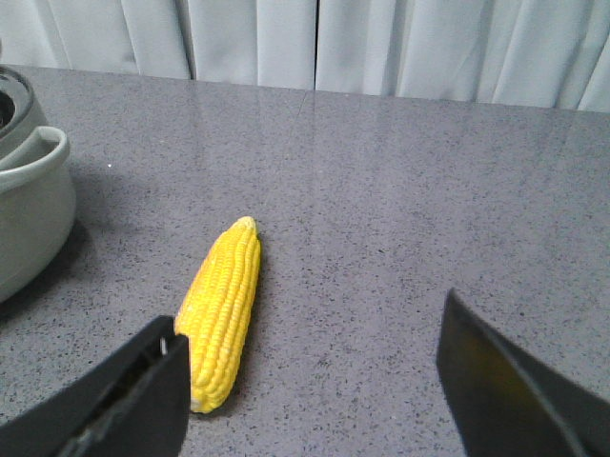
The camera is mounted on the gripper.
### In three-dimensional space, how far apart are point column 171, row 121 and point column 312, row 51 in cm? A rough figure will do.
About 23 cm

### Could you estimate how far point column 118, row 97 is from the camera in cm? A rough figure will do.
About 69 cm

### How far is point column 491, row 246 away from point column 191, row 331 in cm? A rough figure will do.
About 29 cm

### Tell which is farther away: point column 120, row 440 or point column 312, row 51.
Point column 312, row 51

